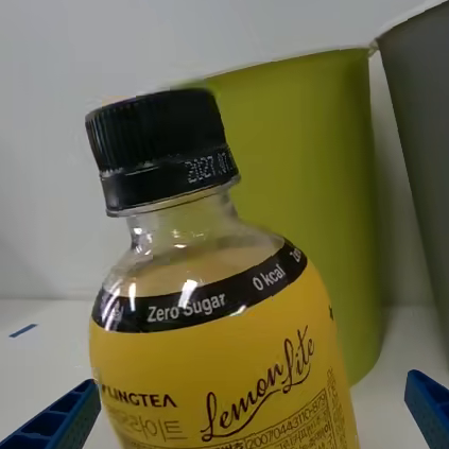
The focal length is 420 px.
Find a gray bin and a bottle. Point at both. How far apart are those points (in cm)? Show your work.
Gray bin: pixel (448, 82), depth ≈ 18.0 cm
Bottle: pixel (223, 375), depth ≈ 8.1 cm
Difference in the image plane ≈ 13.6 cm
Depth difference = 18.0 - 8.1 = 9.9 cm
Distance = √(difference in the image plane² + depth difference²) = √(13.6² + 9.9²) = 16.8 cm
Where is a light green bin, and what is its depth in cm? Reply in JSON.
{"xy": [303, 149], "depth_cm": 23.6}
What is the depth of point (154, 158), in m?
0.083
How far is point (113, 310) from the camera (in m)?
0.091
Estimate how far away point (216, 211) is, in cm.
9.2
